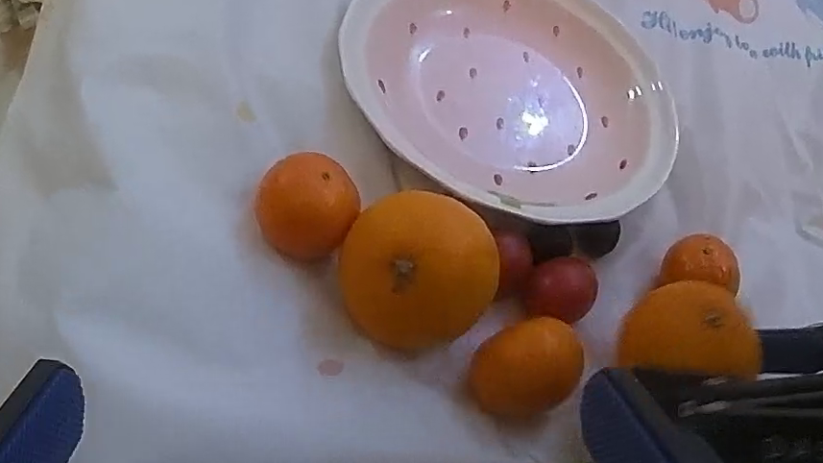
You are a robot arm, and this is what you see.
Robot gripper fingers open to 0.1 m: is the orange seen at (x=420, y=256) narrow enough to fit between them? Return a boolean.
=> true
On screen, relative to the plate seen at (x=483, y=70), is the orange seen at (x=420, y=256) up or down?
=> down
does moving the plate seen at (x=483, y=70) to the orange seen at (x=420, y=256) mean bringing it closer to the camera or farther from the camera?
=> closer
